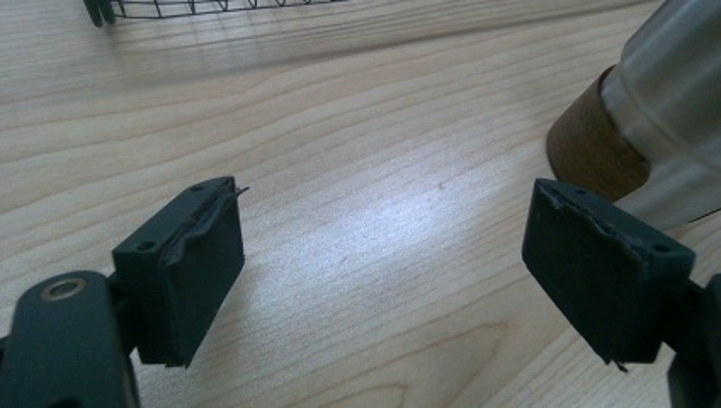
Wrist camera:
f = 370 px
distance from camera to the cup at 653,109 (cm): 11.8
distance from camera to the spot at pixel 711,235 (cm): 15.8
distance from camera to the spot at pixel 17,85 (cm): 13.1
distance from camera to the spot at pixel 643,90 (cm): 12.0
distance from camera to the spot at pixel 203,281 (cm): 7.8
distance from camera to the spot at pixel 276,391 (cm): 10.1
